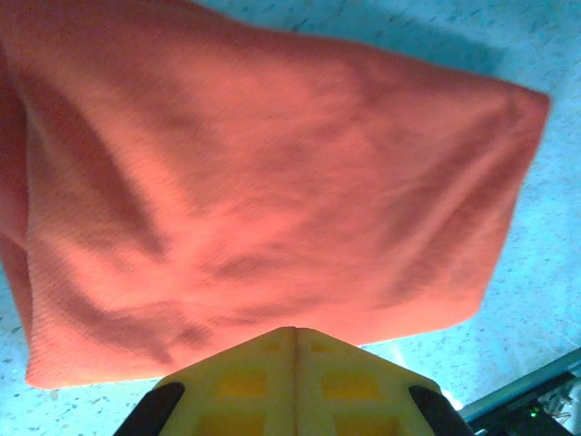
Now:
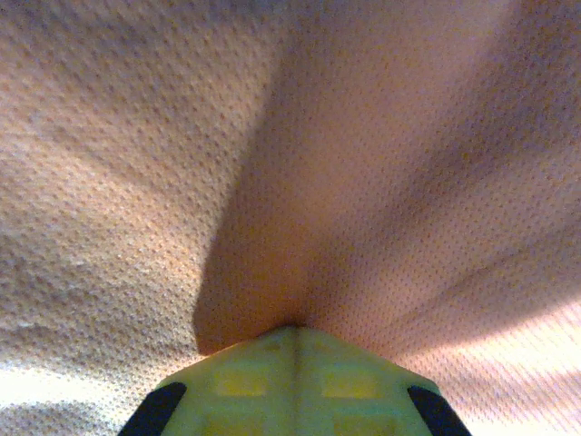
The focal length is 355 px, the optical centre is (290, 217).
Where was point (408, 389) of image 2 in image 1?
on the gripper
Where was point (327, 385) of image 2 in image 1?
on the gripper
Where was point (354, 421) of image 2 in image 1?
on the gripper
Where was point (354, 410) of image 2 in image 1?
on the gripper
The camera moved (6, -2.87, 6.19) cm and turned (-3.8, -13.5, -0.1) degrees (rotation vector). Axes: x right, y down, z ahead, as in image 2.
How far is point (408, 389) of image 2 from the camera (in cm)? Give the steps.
Same point in image 1: it moves with the camera, so can't triangulate
Depth ~ 6.1 cm
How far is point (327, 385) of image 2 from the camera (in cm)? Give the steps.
Same point in image 1: it moves with the camera, so can't triangulate
Depth ~ 6.7 cm
